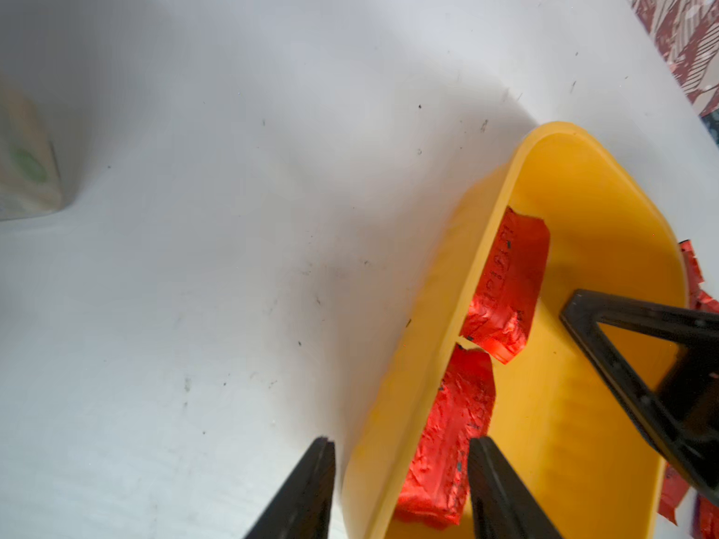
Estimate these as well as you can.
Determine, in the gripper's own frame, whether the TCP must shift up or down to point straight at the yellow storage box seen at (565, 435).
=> down
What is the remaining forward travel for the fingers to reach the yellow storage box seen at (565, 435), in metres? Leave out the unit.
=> 0.083
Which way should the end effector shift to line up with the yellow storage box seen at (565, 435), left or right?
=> right
